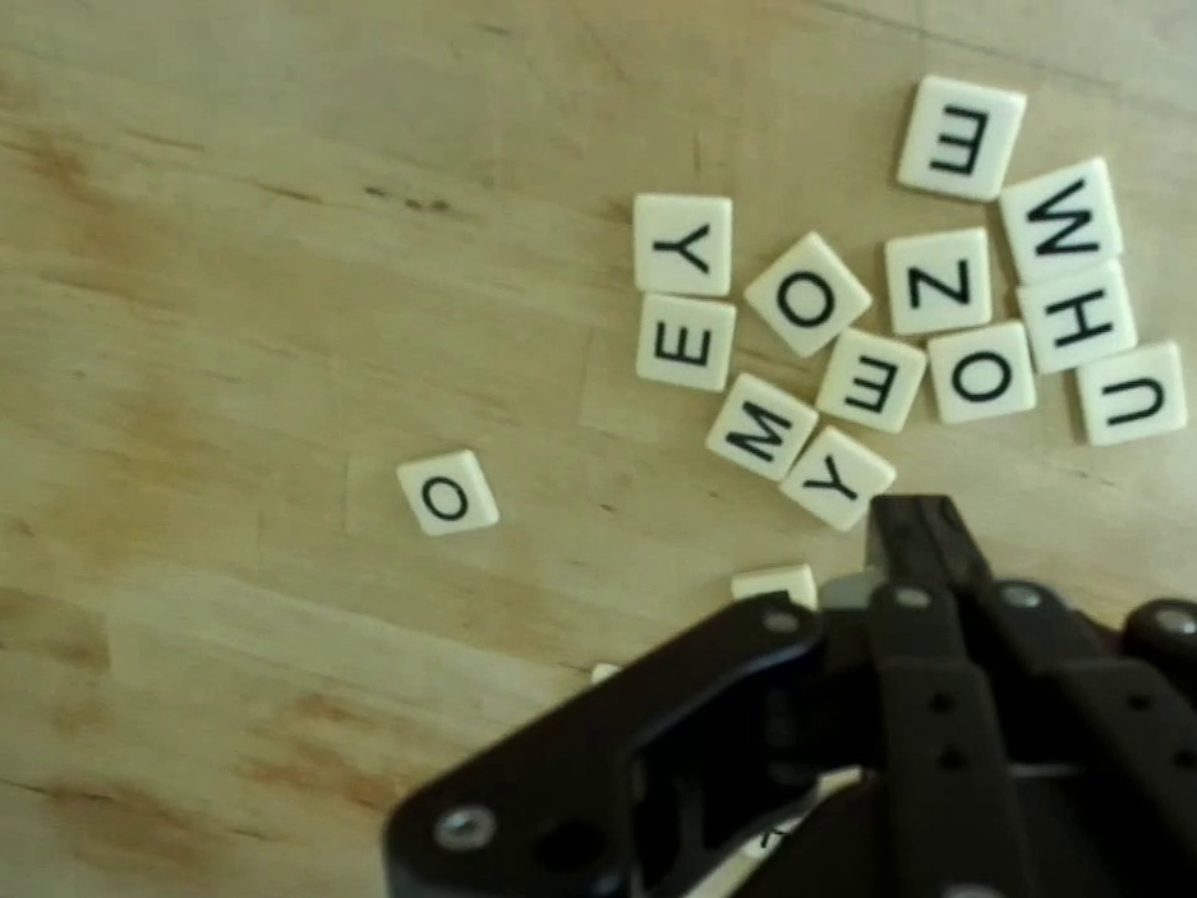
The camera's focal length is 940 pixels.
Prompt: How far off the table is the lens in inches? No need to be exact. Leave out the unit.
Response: 7

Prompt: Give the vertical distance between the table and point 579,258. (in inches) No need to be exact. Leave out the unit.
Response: 0

